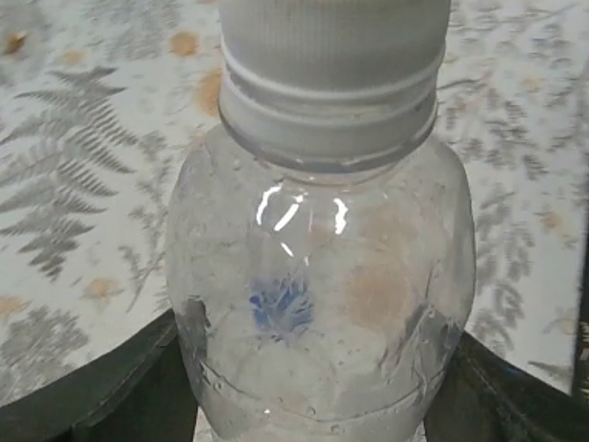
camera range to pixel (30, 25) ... 17.9 inches
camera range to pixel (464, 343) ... 4.5 inches
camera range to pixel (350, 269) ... 3.6 inches
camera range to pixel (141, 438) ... 3.8 inches
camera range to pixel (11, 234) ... 15.0 inches
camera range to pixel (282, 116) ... 3.1 inches
